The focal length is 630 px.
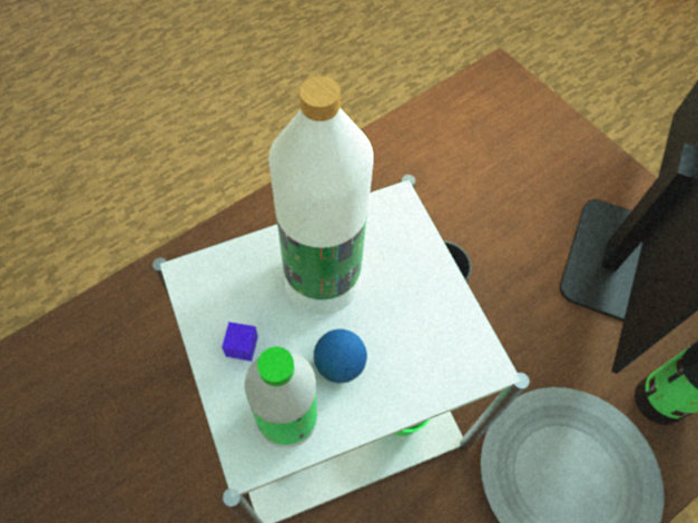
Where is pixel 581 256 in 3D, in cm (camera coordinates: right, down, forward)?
(40.1, -0.9, 112.3)

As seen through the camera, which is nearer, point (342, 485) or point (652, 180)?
point (342, 485)

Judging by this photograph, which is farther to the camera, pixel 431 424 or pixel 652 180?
pixel 652 180

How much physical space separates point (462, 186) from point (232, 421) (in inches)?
27.73

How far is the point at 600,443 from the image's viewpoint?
38.46 inches

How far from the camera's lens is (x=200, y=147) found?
93.43 inches

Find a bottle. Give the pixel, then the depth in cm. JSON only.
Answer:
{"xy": [321, 199], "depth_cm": 51.4}

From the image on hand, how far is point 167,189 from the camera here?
2.278 meters

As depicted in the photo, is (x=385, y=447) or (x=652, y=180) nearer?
(x=385, y=447)

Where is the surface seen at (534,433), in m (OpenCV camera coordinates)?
(0.281, 0.261, 0.981)

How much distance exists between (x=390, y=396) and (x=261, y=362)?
21.0 centimetres

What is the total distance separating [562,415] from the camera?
99.1 cm

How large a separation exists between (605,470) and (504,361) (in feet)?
1.269

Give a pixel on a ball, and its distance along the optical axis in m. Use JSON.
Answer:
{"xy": [340, 356], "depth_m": 0.639}

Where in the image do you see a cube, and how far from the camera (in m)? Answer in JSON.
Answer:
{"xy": [239, 341], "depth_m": 0.669}

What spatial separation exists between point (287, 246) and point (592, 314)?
2.201ft

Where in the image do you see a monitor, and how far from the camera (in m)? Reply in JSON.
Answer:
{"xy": [679, 210], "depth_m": 0.899}

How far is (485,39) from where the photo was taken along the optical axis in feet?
8.781

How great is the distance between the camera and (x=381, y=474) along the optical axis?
936 mm

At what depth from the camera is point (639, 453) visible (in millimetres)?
959

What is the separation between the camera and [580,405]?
3.251 feet
